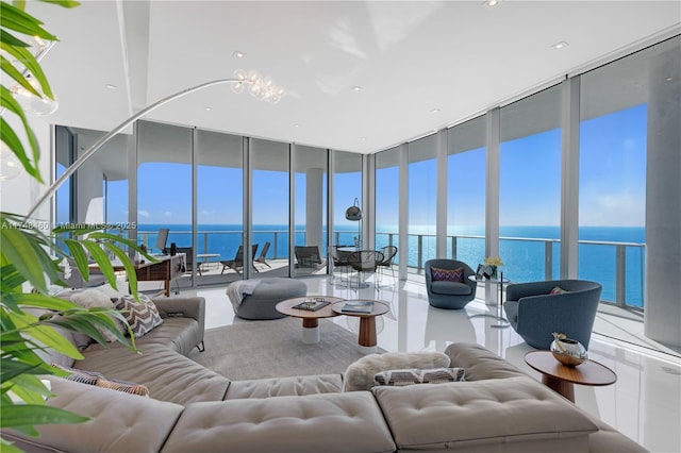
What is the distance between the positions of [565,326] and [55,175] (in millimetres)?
7518

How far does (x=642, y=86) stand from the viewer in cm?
359

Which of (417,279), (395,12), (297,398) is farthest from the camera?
(417,279)

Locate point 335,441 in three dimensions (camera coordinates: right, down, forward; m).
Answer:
(-0.01, 0.60, 0.91)

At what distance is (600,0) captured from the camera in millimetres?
2666

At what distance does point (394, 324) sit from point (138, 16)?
4.52 metres

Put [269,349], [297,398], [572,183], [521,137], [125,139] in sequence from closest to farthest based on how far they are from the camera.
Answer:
[297,398], [269,349], [572,183], [521,137], [125,139]

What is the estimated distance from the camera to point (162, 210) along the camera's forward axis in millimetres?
6262

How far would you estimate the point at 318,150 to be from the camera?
313 inches

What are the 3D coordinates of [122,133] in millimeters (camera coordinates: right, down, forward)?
(-3825, -1637, 5719)

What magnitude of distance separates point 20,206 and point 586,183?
22.3 ft

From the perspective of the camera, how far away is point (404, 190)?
7395 mm

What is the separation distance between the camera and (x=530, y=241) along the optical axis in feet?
17.0

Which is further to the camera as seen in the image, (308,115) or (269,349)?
(308,115)

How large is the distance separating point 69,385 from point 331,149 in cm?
734

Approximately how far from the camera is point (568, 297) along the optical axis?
10.4ft

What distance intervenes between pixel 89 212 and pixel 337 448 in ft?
21.9

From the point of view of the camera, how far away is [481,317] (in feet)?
14.9

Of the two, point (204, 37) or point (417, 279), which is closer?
point (204, 37)

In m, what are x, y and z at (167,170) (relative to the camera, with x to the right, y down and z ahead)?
(-3.33, -1.08, 6.27)

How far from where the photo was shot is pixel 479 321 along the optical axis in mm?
4375

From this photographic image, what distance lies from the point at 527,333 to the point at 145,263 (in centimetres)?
462

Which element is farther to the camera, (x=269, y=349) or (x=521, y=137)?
(x=521, y=137)
